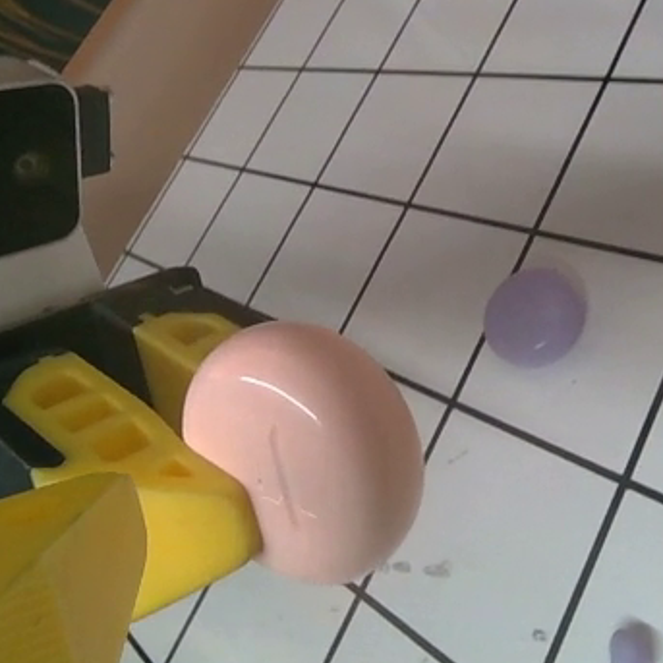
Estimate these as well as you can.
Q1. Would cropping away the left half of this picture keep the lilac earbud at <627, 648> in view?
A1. yes

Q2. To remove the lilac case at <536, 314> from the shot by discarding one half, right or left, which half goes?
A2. right

